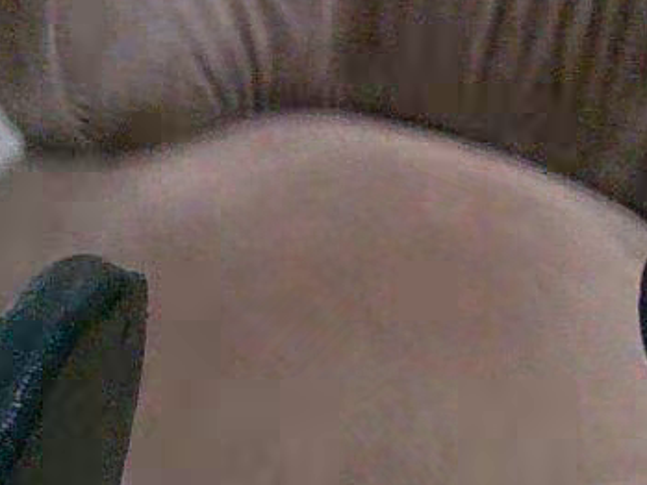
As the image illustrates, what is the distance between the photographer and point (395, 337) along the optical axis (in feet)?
1.702

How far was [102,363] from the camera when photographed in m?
0.084

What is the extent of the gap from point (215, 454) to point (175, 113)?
33.6 centimetres

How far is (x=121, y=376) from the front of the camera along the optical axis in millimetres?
91

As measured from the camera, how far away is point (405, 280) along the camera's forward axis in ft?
1.846

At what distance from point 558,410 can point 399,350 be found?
0.112 m

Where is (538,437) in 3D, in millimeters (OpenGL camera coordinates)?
(138, -126, -481)

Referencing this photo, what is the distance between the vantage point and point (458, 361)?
0.512 metres

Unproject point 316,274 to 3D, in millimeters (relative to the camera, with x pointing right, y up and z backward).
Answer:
(-5, -24, -552)

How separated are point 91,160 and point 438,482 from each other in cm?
39.9

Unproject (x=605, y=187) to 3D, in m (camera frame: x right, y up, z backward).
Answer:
(0.277, 0.053, -0.732)

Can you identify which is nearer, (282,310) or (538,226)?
(282,310)

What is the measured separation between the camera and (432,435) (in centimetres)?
47.1

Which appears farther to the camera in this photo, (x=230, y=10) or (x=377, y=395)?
(x=230, y=10)

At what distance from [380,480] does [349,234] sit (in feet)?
0.682

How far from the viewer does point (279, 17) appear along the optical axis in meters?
0.694

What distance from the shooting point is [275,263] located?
21.97 inches

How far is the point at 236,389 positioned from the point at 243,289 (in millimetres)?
81

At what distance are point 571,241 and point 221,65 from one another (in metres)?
0.351

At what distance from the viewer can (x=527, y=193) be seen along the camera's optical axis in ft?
2.314

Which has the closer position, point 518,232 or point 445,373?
point 445,373
